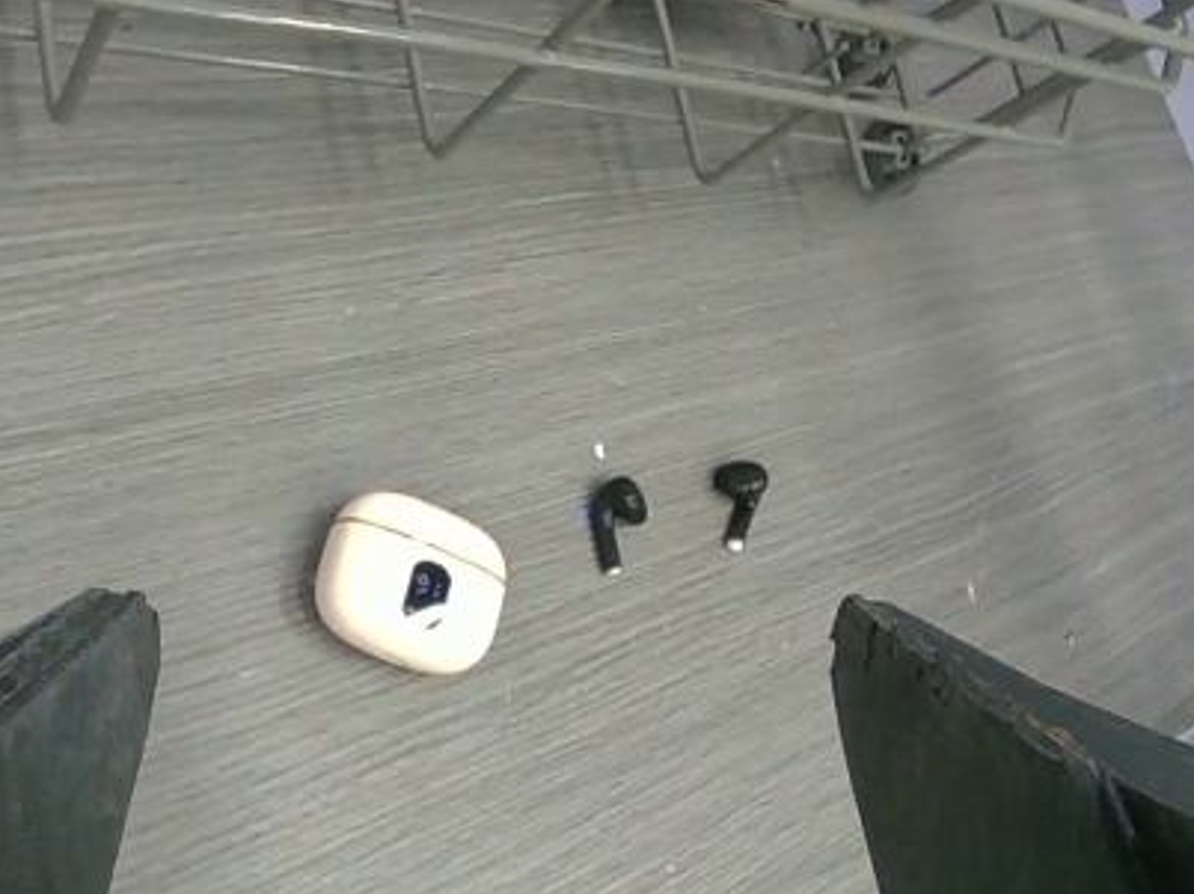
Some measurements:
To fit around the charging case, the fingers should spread 5.1 centimeters.
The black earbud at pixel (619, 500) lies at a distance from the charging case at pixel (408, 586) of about 9.1 centimeters.
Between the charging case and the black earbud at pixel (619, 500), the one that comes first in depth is the charging case.
